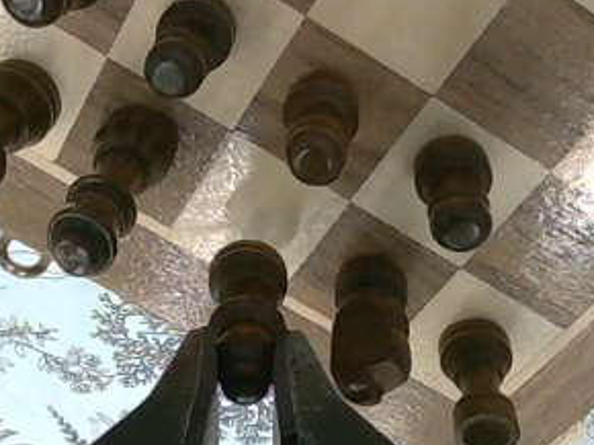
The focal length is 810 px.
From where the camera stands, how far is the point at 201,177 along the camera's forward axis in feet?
0.594

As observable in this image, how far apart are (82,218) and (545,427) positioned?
13.6 cm

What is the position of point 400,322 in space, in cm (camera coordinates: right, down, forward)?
(2.2, 2.1, 17.1)

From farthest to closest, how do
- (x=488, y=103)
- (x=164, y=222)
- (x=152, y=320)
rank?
(x=152, y=320), (x=164, y=222), (x=488, y=103)

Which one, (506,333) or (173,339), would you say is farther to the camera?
(173,339)

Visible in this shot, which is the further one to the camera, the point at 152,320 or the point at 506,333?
the point at 152,320

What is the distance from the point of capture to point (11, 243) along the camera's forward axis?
223 millimetres

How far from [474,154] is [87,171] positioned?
0.281 feet

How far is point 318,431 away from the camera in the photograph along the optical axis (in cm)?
9.5

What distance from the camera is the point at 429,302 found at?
0.193m

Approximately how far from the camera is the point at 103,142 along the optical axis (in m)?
0.167

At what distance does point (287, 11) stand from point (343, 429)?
9.3 centimetres

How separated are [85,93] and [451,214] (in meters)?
0.082

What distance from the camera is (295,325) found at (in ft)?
0.656

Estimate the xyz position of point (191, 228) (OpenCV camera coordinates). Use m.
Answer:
(-0.025, 0.002, 0.188)

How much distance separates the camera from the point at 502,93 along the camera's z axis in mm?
166

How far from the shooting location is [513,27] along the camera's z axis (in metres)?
0.159

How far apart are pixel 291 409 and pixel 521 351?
109mm

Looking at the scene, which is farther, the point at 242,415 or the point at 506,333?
the point at 242,415

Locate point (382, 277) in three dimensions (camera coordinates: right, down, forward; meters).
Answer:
(0.019, 0.013, 0.185)

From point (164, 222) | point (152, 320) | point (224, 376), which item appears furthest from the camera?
point (152, 320)

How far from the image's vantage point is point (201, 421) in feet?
0.350

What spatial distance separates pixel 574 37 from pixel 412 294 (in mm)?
68
